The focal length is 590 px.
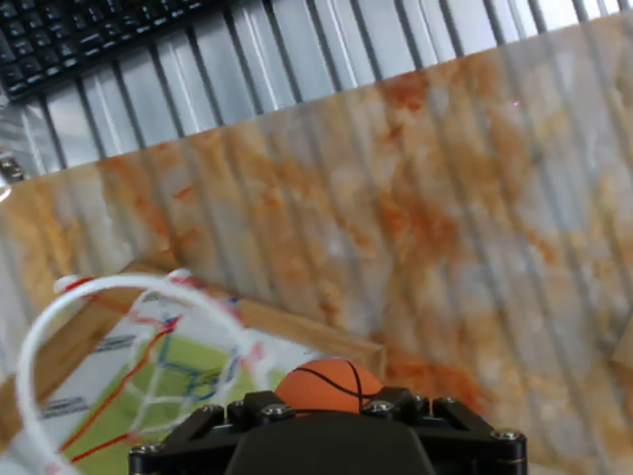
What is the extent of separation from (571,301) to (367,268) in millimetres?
195

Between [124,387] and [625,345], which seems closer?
[124,387]

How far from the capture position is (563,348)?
55.7 centimetres

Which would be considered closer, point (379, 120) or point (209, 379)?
point (209, 379)

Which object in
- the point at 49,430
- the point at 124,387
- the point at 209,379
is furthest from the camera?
the point at 209,379

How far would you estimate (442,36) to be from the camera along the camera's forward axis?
0.567 m

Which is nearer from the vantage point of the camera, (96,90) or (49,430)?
(49,430)

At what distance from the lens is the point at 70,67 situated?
57.0cm

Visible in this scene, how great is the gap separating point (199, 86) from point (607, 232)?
16.20 inches

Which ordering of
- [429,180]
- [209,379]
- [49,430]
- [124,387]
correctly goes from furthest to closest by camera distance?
[429,180], [209,379], [124,387], [49,430]

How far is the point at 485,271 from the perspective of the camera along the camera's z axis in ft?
1.843

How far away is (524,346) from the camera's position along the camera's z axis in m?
0.559

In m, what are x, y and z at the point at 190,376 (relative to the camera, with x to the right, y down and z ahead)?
(-0.098, 0.109, 0.468)

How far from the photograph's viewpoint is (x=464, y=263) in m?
0.563

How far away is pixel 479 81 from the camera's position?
562 millimetres

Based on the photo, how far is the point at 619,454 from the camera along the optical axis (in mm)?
553

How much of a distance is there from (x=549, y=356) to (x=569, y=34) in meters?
0.303

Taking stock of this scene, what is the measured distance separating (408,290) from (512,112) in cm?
19.5

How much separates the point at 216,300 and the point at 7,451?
0.731 ft

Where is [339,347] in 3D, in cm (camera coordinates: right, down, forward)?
(2.1, 10.2, 54.9)

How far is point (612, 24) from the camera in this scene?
0.555 metres

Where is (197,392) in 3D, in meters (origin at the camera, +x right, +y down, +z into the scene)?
(-0.091, 0.118, 0.456)

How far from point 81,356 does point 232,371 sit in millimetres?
116
